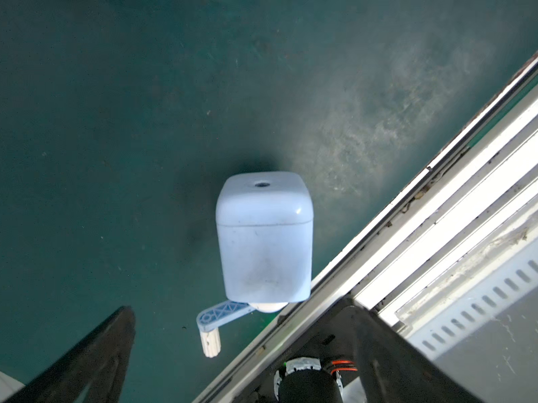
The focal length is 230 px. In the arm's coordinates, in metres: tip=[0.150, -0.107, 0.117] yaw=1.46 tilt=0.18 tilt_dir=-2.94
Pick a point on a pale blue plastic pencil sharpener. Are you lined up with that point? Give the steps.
Pale blue plastic pencil sharpener: pixel (263, 240)
Going straight down, the gripper lands at: (249, 280)
Offset right in the picture ≈ 0.008 m
Offset up in the picture ≈ 0.022 m
Picture right, in the arm's axes = (cos(yaw), sin(yaw)) = (cos(1.46), sin(1.46)) = (0.111, 0.994)
Picture up, in the arm's axes = (-sin(yaw), cos(yaw)) = (-0.994, 0.111)
Move = offset right * picture right + offset up * picture up = 0.008 * (0.111, 0.994) + 0.022 * (-0.994, 0.111) = (-0.021, 0.010) m
Target = tip + move = (0.150, -0.107) + (-0.021, 0.010) = (0.129, -0.097) m
Distance to move = sqrt((-0.021)^2 + 0.010^2) = 0.023 m
Lined up (within 0.02 m)? 0.023 >= 0.02, so no
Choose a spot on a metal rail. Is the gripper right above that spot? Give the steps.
Metal rail: pixel (447, 206)
Going straight down, the gripper lands at: (249, 280)
Offset right in the picture ≈ 0.162 m
Offset up in the picture ≈ 0.013 m
Picture right, in the arm's axes = (cos(yaw), sin(yaw)) = (cos(1.46), sin(1.46)) = (0.111, 0.994)
Picture up, in the arm's axes = (-sin(yaw), cos(yaw)) = (-0.994, 0.111)
Move = offset right * picture right + offset up * picture up = 0.162 * (0.111, 0.994) + 0.013 * (-0.994, 0.111) = (0.005, 0.162) m
Target = tip + move = (0.150, -0.107) + (0.005, 0.162) = (0.155, 0.055) m
Distance to move = sqrt(0.005^2 + 0.162^2) = 0.162 m
Lined up (within 0.02 m)? 0.162 >= 0.02, so no
